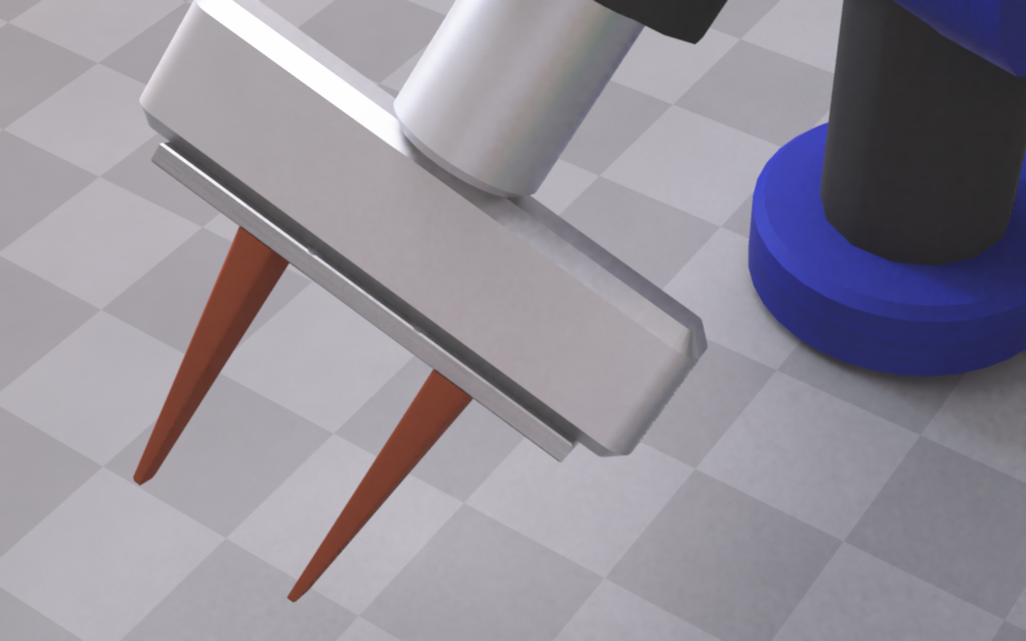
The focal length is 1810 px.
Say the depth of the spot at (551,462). approximately 63.1 cm
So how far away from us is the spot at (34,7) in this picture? approximately 84.0 cm
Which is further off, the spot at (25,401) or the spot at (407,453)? the spot at (25,401)
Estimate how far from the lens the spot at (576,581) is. approximately 59.3 cm
